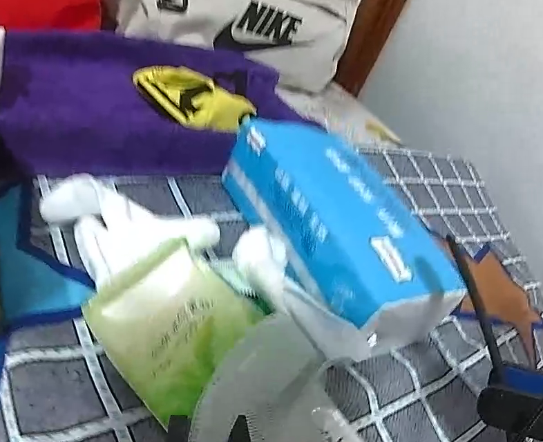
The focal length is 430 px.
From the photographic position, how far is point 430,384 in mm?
236

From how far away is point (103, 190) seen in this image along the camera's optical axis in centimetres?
20.1

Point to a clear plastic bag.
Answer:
(268, 387)

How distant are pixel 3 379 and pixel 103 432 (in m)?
0.048

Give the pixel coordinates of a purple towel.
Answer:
(102,110)

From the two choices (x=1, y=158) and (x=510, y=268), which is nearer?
(x=1, y=158)

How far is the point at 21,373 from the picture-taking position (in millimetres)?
142

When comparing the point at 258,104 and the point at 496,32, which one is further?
the point at 496,32

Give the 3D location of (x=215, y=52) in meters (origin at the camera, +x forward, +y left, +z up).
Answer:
(0.447, 0.054, 0.191)

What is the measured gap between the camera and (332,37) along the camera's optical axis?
1.796 ft

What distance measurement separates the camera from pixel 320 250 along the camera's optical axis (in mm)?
219

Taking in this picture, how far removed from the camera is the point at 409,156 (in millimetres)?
473

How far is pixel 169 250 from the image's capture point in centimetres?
16.6

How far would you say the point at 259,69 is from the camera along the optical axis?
0.438 meters

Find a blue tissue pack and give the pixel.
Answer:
(344, 234)

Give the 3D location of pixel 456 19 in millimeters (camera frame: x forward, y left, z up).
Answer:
(635, -329, 365)

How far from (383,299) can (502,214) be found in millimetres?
544

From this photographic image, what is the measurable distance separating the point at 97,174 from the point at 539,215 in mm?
616

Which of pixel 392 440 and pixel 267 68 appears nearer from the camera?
pixel 392 440

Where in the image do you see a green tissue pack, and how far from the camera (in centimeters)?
(171, 324), 14.8 centimeters

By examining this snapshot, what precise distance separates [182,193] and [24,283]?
127 mm
